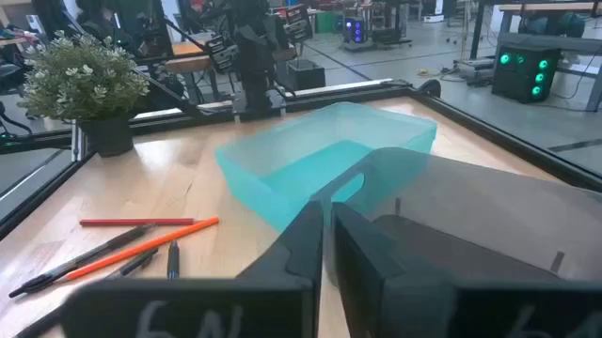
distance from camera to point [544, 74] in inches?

roughly 112.1 in

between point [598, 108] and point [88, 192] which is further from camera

point [598, 108]

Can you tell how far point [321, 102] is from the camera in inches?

roughly 29.8 in

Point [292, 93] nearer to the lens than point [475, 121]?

no

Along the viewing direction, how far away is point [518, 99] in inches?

roughly 118.7 in

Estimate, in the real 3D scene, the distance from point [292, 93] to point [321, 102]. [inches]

roughly 3.5 in

